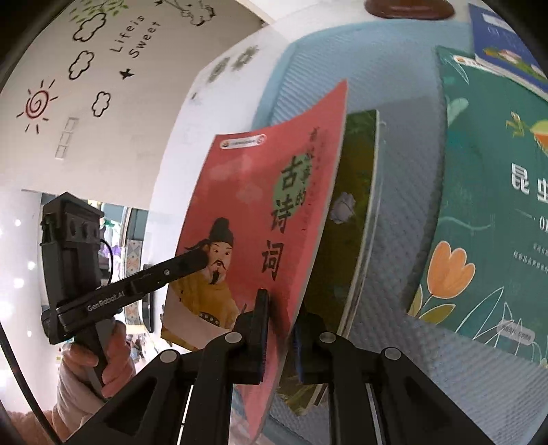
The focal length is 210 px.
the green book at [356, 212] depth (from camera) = 120mm
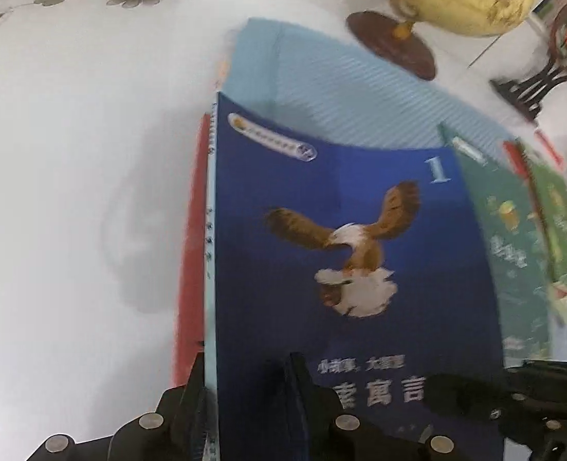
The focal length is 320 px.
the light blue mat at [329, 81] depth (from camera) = 249mm
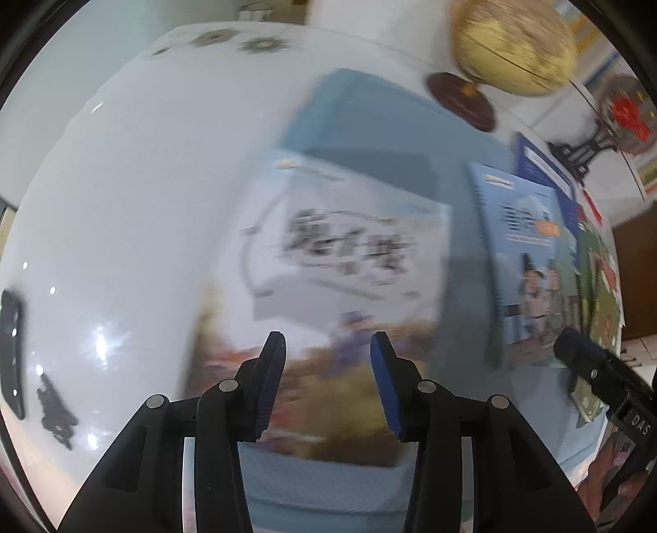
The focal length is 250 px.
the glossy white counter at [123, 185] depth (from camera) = 164mm
